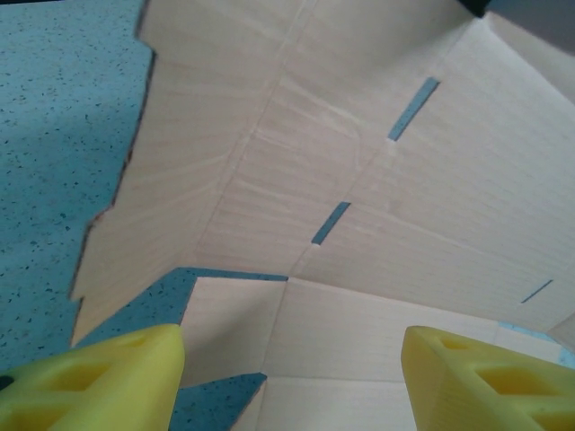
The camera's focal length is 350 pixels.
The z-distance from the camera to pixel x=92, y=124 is 307 millimetres.
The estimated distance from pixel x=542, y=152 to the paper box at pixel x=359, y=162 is 67 millimetres.
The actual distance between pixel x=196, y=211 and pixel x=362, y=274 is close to 70 millimetres.
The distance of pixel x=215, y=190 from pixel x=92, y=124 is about 272 millimetres.
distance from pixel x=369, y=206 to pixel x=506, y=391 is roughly 61 millimetres
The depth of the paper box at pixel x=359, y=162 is 102 millimetres.
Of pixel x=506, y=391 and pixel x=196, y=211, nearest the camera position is pixel x=506, y=391.
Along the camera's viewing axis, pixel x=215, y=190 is 94 millimetres out.
